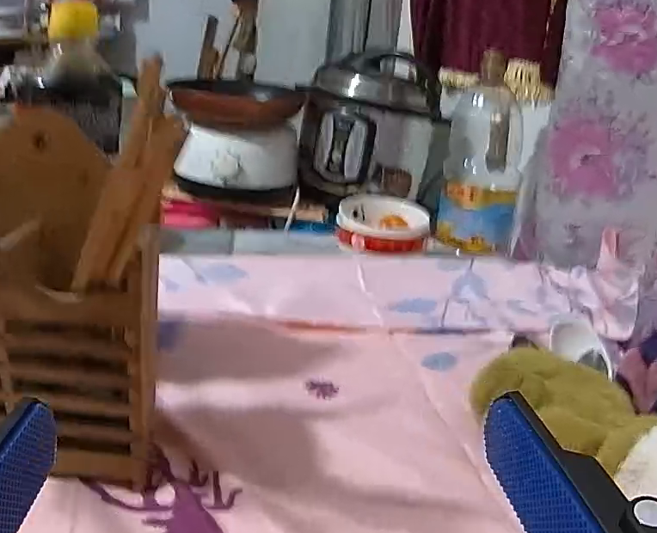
1. I wonder if the holder at pixel (x=30, y=363) is further away from the camera than the spot at (x=345, y=21). Yes or no?
No
2. Could you check which is nearer to the camera, the spot at (x=314, y=386) or the spot at (x=97, y=326)?
That's the spot at (x=97, y=326).
3. Judge whether the spot at (x=259, y=320) lies more than 10 inches away from the camera. Yes or no?
Yes
4. In this picture, how far from the camera is the spot at (x=242, y=195)? Measure in inches.
Its depth is about 34.0 inches.
